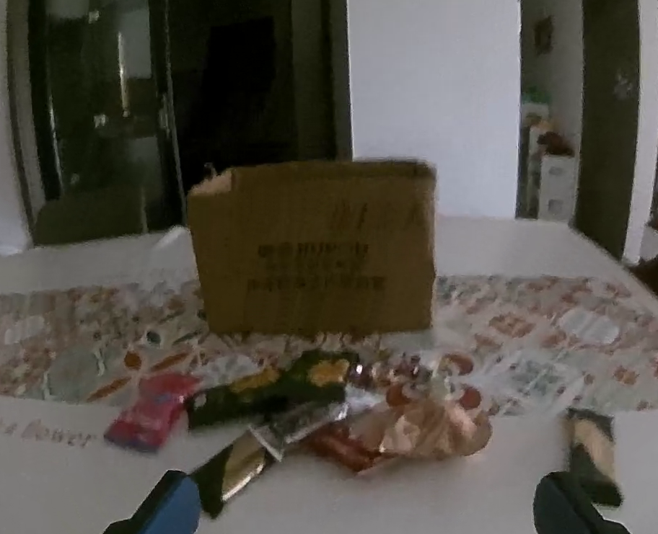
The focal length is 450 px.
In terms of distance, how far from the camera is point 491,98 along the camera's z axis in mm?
1435

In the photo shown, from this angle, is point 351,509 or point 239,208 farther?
point 239,208

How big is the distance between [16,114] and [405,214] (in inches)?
83.12

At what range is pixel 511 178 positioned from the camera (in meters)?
1.529

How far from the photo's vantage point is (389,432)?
26.0 cm

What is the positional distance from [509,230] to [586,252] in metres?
0.151

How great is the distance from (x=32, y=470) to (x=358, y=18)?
155.3cm

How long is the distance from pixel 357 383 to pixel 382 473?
0.319 feet

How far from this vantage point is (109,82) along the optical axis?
1680 millimetres

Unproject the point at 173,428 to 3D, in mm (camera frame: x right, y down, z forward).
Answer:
(-124, 121, 316)

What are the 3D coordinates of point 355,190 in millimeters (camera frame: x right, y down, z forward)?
(22, -67, 383)

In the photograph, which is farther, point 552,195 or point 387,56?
point 552,195

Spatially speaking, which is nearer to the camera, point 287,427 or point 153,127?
point 287,427

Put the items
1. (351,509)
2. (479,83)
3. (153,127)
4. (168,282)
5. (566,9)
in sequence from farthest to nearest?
1. (566,9)
2. (153,127)
3. (479,83)
4. (168,282)
5. (351,509)

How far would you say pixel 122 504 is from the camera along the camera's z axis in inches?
9.55

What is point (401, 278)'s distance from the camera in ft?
1.342

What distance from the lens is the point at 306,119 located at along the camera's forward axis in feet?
5.581

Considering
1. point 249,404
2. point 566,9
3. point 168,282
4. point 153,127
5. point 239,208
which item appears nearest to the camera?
point 249,404

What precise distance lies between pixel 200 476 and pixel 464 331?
0.287 metres

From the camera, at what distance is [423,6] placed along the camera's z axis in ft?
4.425

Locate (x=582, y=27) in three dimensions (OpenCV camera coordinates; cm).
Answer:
(196.9, -209.1, 284.1)

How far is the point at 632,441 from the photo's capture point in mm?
252

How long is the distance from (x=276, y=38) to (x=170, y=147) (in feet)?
2.012
